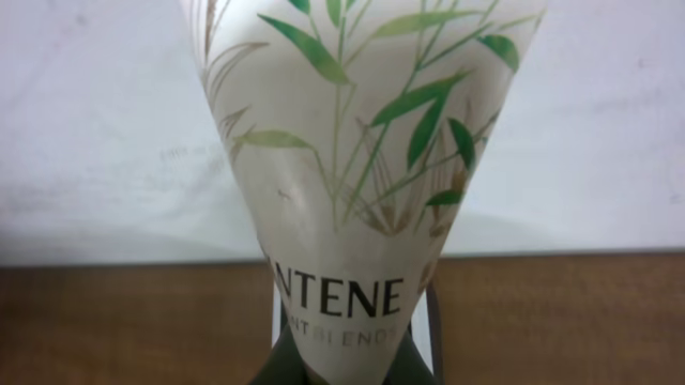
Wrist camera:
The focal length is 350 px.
> distance from camera to the point at (519, 329)? Use a full sentence.
The point at (519, 329) lies at roughly 0.213 meters from the camera.
> The point at (180, 176) is how far from the camera? Use a full sentence.
Seen from the camera, the point at (180, 176) lies at a depth of 0.248 meters.
> which of the point at (146, 273) and the point at (215, 341) does the camera see from farther away
Use a full sentence.
When the point at (146, 273) and the point at (215, 341) are compared by camera distance, the farther is the point at (146, 273).
